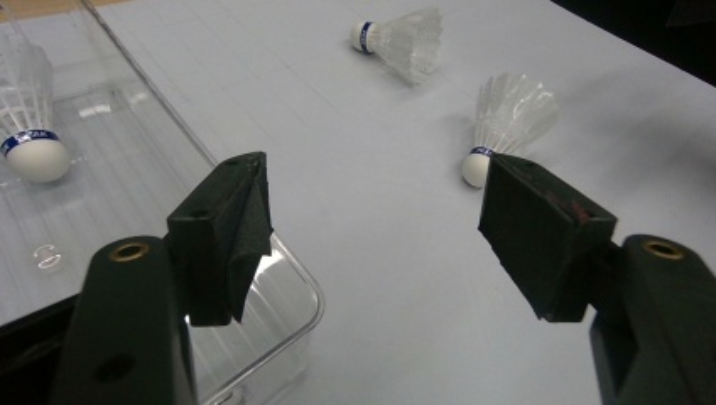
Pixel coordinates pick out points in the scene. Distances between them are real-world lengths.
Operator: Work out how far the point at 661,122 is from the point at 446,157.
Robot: 248 mm
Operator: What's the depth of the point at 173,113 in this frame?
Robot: 159 mm
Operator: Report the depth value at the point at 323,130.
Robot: 277 mm
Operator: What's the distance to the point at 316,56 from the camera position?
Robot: 332 mm
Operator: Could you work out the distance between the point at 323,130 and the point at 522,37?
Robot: 288 mm
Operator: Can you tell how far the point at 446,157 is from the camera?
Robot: 281 mm
